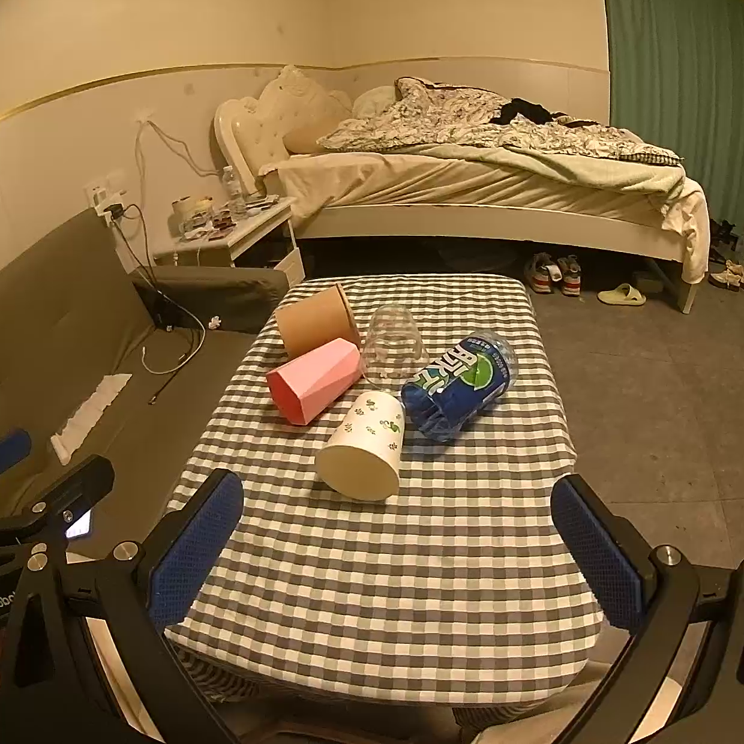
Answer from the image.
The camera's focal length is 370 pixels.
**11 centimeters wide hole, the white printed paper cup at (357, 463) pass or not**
Yes.

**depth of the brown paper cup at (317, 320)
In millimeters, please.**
421 millimeters.

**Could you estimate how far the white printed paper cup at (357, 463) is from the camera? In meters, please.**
0.28 meters.

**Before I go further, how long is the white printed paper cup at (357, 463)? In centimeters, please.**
10 centimeters.

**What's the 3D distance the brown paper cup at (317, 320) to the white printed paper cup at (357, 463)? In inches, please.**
8 inches.

